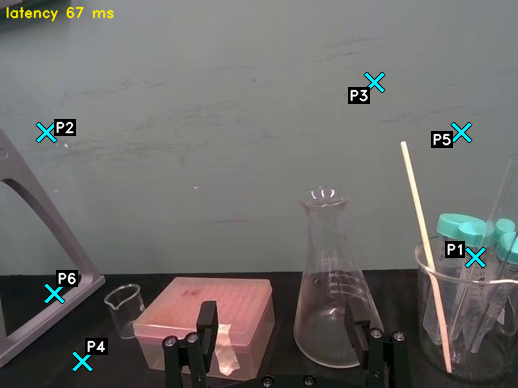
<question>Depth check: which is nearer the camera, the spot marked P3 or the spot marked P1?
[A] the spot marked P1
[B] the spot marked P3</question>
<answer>A</answer>
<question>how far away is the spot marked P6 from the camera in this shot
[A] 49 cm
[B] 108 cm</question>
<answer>A</answer>
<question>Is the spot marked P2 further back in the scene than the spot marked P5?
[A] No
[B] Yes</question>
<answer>B</answer>
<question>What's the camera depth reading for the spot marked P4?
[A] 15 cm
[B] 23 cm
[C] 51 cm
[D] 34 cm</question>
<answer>D</answer>
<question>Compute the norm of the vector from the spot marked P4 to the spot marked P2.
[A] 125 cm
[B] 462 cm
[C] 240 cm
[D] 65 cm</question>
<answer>D</answer>
